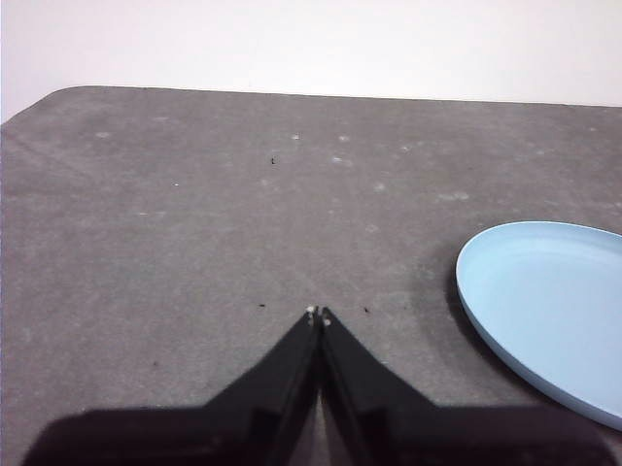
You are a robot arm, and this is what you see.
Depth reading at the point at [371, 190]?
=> 469 mm
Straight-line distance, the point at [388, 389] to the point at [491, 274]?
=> 288 mm
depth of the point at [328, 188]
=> 465 mm
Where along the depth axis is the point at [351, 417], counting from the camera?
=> 77 mm
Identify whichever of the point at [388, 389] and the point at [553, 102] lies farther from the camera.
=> The point at [553, 102]
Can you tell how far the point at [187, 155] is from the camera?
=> 514 mm
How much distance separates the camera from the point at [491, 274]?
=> 345 mm
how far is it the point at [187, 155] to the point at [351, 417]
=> 481 mm
